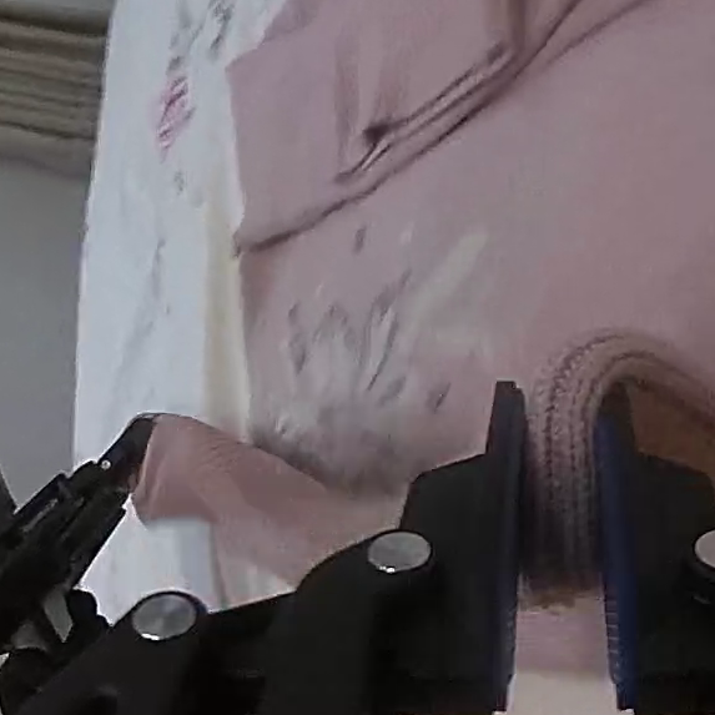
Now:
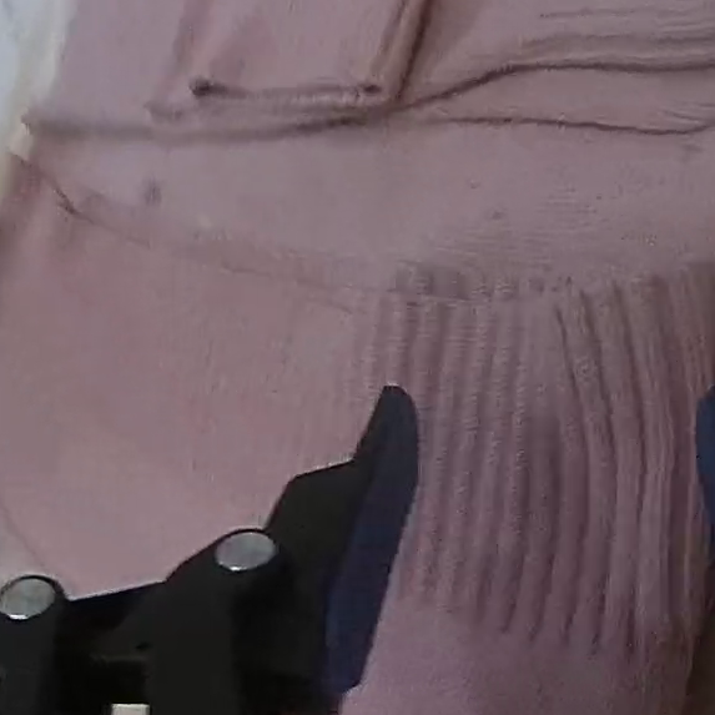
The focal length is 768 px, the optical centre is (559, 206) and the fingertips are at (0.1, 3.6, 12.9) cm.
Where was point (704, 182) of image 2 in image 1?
out of view
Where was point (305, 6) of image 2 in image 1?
[425, 33]
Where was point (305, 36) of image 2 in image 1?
[434, 53]
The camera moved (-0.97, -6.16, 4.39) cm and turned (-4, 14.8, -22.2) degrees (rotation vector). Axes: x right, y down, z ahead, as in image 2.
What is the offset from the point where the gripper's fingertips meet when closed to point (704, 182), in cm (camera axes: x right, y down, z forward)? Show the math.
Match in image 1: out of view, so can't triangulate
Depth by eye ≈ 17.1 cm
Right of the camera = (x - centre x) * depth / focal length = (704 - 559) * 17.1 / 768 = 3.2 cm
Down from the camera = (y - centre y) * depth / focal length = (182 - 206) * 17.1 / 768 = -0.5 cm
Offset = (right, down, depth) - fingertips = (3.2, -0.5, 17.1) - (0.1, 3.6, 12.9) = (3.1, -4.1, 4.2) cm
Would closing now pinch that exact spot? no
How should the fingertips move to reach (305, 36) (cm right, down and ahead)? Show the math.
Match in image 1: (434, 53)
Lens distortion: significant, but it mostly cancels in the depth
With the camera's turn undone = (434, 53) rotated by (4, -14.8, 22.2) degrees = (304, -95)
Shift in y = -95 - 36 = -131 px
Pixels from centre = -95 - 206 = -301 px
Depth = (focal length * move down - pixels from centre * move ahead) / shift = (768 * (-6.16) - (-301) * 4.39) / (-131) = (-4730.88 - (-1321.39)) / (-131) = -3409.49 / (-131) = 26.0 cm
Right of the camera ≈ -9.1 cm
Down from the camera ≈ -6.1 cm
Offset = (right, down, depth) - fingertips = (-9.1, -6.1, 26.0) - (0.1, 3.6, 12.9) = (-9.2, -9.7, 13.1) cm
Would closing now pinch that exact spot? no
